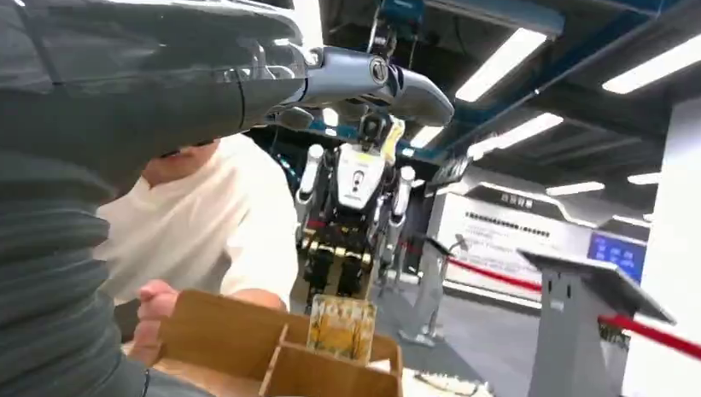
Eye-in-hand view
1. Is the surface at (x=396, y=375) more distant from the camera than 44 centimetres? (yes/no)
No
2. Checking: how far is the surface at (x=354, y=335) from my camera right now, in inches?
12.3 inches
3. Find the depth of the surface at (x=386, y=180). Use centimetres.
225.2 centimetres
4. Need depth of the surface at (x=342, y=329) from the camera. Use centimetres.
31.1 centimetres
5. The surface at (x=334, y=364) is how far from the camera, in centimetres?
28.5 centimetres
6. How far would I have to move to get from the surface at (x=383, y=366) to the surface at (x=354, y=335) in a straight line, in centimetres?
3.4 centimetres
